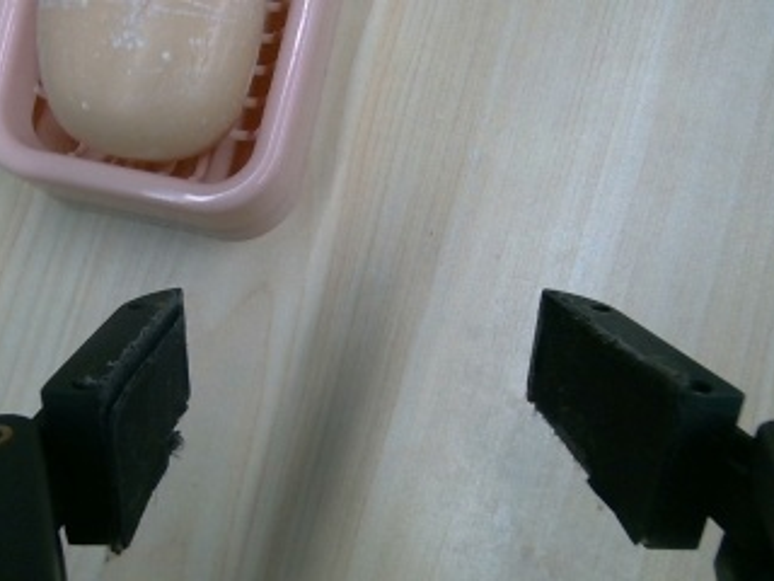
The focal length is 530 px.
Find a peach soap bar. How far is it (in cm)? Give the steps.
Pixel: (148, 66)
Edge pixels: (42, 81), (250, 81)
Apparent size = 250 − 42 = 208 px
Real size ≈ 5.1 cm
Depth = focal length × real size / apparent size = 530 × 5.1 / 208 = 13.0 cm
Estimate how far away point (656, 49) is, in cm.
16.2
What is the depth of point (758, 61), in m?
0.161
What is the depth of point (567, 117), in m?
0.162
